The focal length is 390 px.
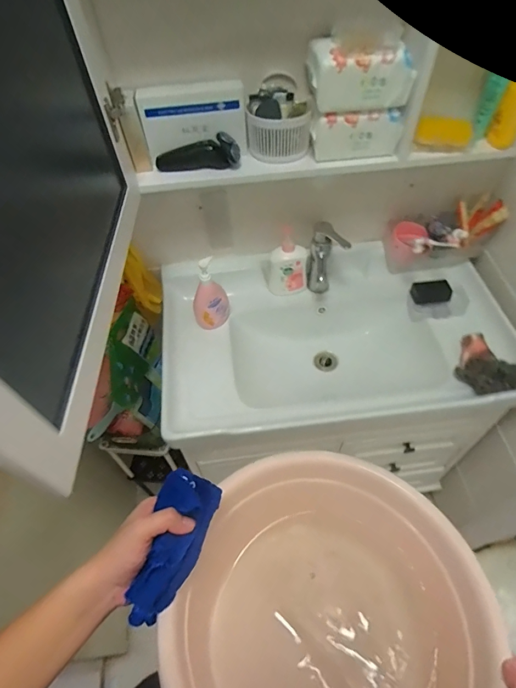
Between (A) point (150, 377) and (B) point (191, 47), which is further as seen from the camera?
(A) point (150, 377)

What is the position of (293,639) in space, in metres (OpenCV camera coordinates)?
(0.046, 0.383, 0.511)

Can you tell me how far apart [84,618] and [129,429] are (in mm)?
748

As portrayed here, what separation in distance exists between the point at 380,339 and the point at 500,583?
958 millimetres

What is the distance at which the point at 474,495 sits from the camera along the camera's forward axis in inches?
47.57

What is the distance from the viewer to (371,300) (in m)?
1.045

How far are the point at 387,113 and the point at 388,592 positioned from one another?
2.476 ft

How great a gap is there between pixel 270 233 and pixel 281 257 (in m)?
0.065

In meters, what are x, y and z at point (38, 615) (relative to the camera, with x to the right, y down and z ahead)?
(-0.207, 0.256, 0.371)

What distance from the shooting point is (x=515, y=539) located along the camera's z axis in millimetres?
1323

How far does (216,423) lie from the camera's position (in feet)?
2.697

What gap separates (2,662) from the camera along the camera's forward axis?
0.350 m

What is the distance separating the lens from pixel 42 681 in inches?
14.39

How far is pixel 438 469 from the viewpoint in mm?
1231

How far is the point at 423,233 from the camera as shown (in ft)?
3.131

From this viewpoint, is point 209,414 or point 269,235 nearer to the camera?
point 209,414

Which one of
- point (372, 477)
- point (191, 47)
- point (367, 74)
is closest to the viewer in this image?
point (372, 477)

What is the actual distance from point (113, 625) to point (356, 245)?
4.219 feet

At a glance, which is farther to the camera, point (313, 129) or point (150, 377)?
point (150, 377)

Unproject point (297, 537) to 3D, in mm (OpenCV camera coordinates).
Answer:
(57, 281, 571)

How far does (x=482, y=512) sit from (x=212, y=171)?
1214 mm

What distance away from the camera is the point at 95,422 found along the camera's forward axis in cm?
103.5

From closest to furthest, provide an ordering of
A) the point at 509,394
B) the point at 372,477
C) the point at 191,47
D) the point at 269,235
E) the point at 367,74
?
the point at 372,477 < the point at 367,74 < the point at 191,47 < the point at 509,394 < the point at 269,235
